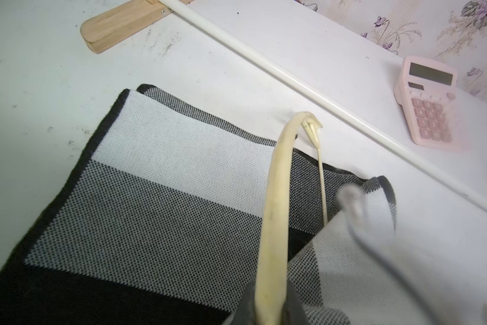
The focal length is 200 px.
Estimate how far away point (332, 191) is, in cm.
22.1
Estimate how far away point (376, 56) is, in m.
0.39
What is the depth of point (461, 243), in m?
0.25
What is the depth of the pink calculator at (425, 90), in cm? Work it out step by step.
Actual span ≈ 15.2 cm
Edge pixels: (423, 58), (431, 147)
Span in pixels = √((431 − 423)² + (147 − 58)²) = 89 px
Distance = focal length × actual span ÷ span in pixels = 200 × 15.2 ÷ 89 = 34.2 cm
